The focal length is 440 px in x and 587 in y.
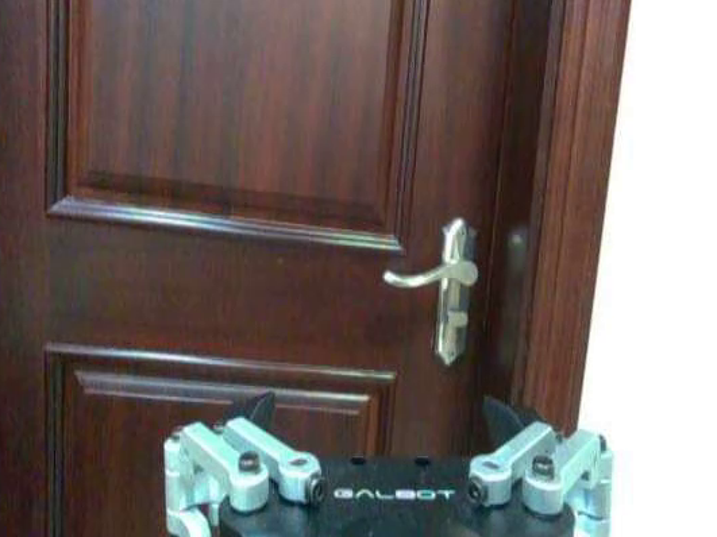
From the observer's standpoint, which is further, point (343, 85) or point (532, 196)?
point (343, 85)

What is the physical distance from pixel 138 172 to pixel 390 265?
12.73 inches

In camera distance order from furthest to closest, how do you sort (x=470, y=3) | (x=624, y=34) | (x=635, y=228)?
(x=470, y=3)
(x=635, y=228)
(x=624, y=34)

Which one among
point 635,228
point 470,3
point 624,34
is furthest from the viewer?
point 470,3

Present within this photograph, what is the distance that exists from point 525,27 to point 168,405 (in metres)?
0.565

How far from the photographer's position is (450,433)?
600 millimetres

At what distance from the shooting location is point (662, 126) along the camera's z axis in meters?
0.484

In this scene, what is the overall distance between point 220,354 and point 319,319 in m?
0.130

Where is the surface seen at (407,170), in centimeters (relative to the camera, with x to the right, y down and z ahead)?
(6.2, -9.3, 55.9)

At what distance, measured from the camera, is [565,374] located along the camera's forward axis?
0.478m

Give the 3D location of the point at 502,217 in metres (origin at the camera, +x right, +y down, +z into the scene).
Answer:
(0.179, -0.047, 0.544)

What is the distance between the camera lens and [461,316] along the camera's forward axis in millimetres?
563

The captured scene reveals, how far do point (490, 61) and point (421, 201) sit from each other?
0.158 metres

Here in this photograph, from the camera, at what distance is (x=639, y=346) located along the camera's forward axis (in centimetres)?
51.0

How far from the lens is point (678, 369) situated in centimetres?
51.7

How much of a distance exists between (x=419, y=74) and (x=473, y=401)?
0.328 metres

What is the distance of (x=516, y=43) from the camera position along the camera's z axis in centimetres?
53.3

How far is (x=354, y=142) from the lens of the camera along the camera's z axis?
21.69 inches

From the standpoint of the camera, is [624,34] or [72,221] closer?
[624,34]

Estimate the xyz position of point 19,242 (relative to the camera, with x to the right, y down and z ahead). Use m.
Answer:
(-0.409, -0.024, 0.527)

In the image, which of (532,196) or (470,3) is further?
(470,3)

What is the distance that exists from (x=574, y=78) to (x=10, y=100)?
2.082 feet

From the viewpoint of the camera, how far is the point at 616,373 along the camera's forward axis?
51.1 cm
